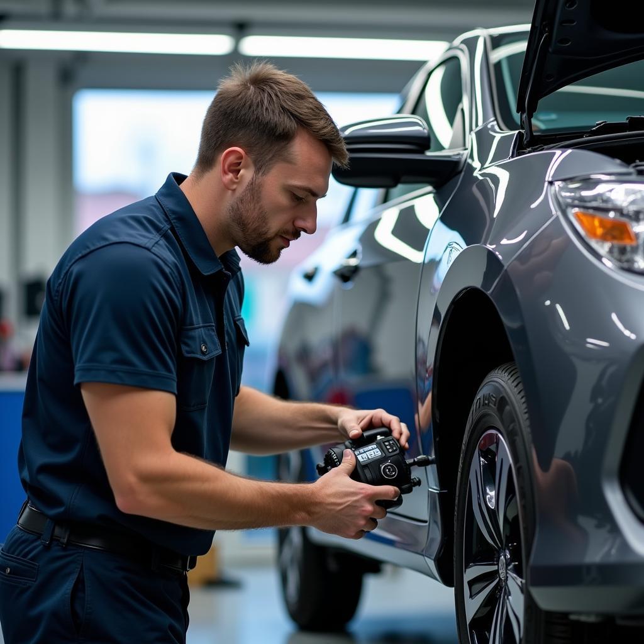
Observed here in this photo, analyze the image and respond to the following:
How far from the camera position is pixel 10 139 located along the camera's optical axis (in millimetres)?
8148

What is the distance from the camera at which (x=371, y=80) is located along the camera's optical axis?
848 cm

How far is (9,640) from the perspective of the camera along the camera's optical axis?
1831 millimetres

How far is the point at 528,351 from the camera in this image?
1555mm

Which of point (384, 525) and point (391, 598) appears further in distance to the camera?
point (391, 598)

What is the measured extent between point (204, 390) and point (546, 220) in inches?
26.4

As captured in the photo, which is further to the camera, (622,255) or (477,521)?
(477,521)

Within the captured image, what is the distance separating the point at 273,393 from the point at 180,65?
4.72m

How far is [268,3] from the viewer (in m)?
7.07

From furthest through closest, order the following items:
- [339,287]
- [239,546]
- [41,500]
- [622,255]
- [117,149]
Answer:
[117,149] → [239,546] → [339,287] → [41,500] → [622,255]

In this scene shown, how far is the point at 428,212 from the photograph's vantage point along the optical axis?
234cm

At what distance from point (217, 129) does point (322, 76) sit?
6.60 metres

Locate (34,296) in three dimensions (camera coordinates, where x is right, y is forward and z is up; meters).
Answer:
(-2.10, 7.78, 0.19)

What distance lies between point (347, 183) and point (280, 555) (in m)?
1.99

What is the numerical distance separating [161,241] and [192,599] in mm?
3301

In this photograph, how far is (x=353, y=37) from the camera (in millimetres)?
6766

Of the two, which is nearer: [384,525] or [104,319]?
[104,319]

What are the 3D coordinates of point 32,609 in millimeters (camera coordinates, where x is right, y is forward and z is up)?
(-484, 1786, -480)

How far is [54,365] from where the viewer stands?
1.81 meters

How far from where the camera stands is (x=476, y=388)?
209cm

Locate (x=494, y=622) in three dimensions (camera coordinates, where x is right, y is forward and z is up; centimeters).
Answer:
(29, 177, -50)

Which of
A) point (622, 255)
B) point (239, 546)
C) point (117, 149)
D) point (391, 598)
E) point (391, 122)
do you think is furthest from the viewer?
point (117, 149)

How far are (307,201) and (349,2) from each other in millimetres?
5851
